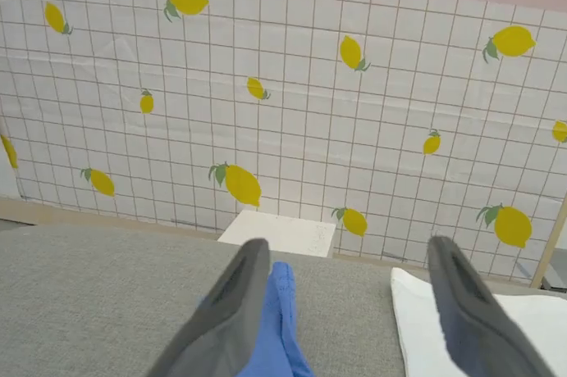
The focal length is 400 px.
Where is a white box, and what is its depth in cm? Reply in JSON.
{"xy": [281, 233], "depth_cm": 86.0}
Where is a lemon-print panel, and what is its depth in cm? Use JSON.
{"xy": [301, 105], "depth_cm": 80.7}
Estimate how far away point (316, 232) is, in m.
0.880
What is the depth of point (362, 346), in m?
0.281
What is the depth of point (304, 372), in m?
0.238
